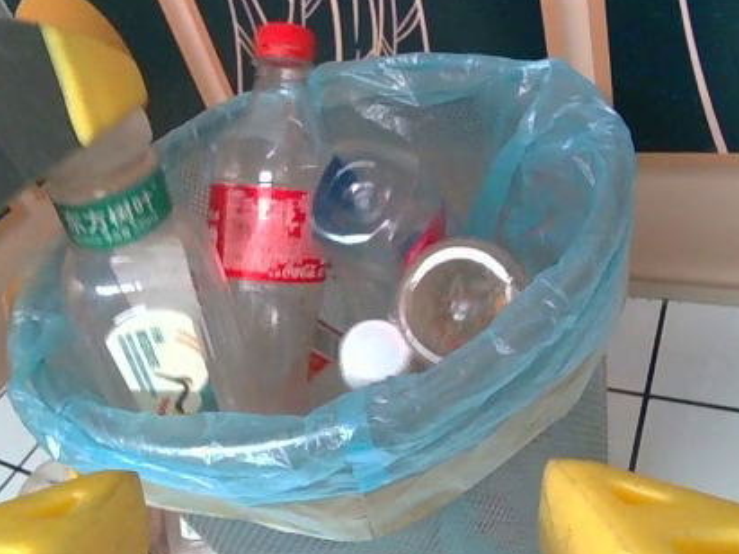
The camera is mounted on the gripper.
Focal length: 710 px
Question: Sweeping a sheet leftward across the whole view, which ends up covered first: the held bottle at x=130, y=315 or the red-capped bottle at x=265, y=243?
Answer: the red-capped bottle

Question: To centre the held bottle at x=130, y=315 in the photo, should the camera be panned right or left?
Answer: left

